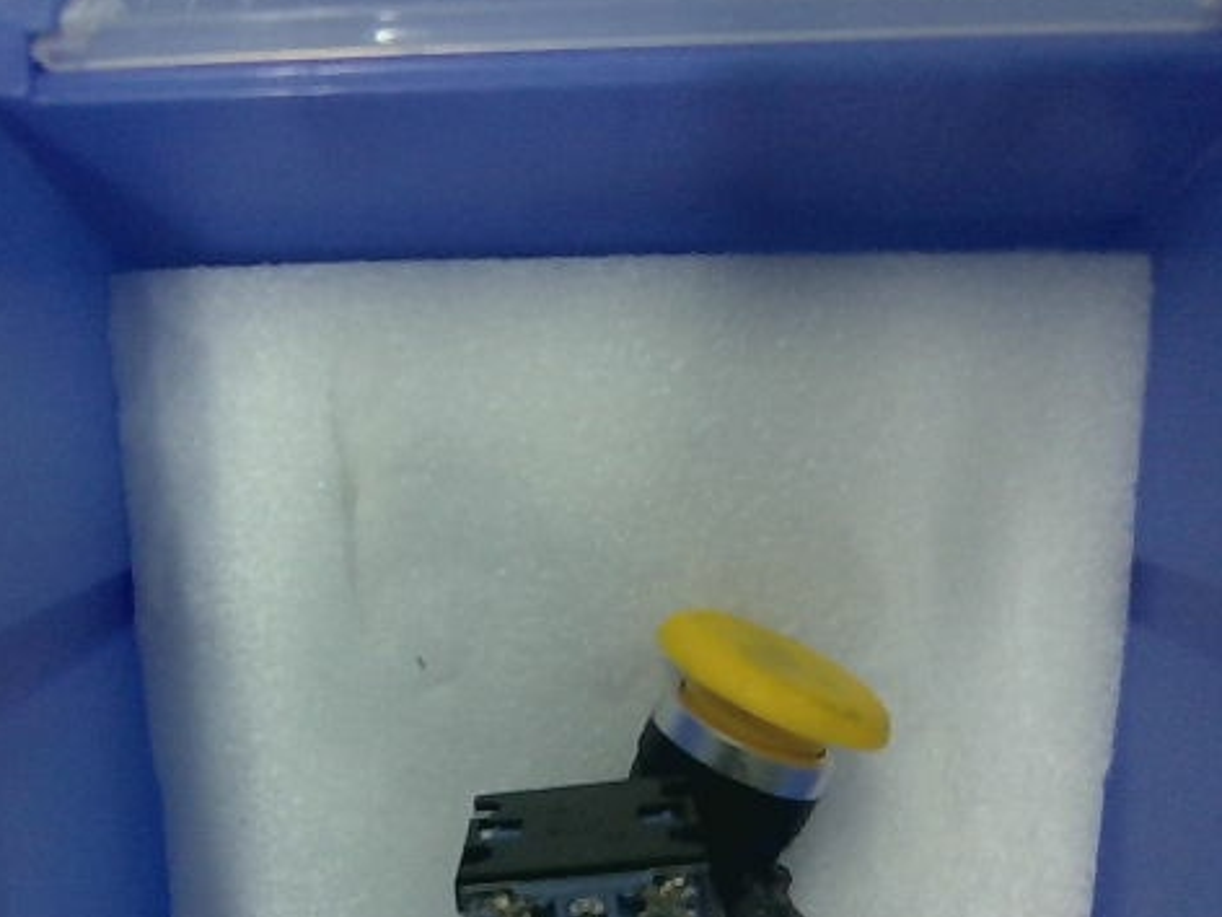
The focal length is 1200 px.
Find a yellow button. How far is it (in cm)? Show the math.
Location: (762, 674)
Edge pixels: (665, 652), (883, 707)
Apparent size = sqrt((883 - 665)^2 + (707 - 652)^2) = 225 px
Physical size: about 3.5 cm
Depth = focal length * physical size / apparent size = 1200 * 3.5 / 225 = 18.7 cm
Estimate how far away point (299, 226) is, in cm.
19.2
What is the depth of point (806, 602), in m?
0.206
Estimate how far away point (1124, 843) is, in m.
0.206
